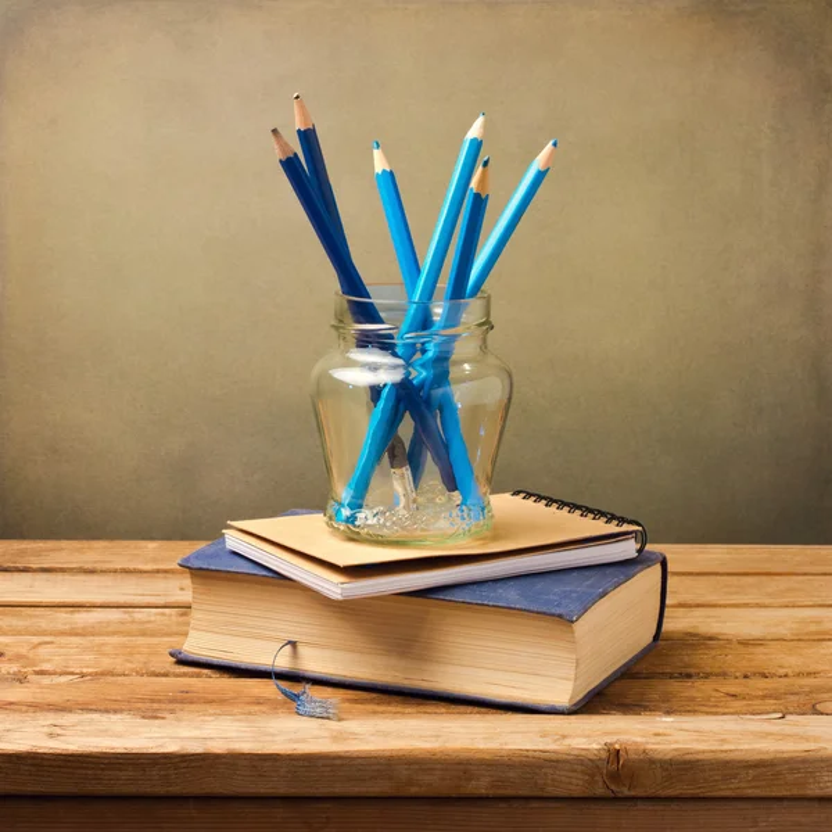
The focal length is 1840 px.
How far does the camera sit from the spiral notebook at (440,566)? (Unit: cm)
~73.0 cm
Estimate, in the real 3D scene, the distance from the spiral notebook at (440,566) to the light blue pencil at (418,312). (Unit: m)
~0.103 m
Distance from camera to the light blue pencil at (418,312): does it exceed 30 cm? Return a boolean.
True
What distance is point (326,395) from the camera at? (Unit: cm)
~76.6 cm
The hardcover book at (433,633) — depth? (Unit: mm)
~724 mm
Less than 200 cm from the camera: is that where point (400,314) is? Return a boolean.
True
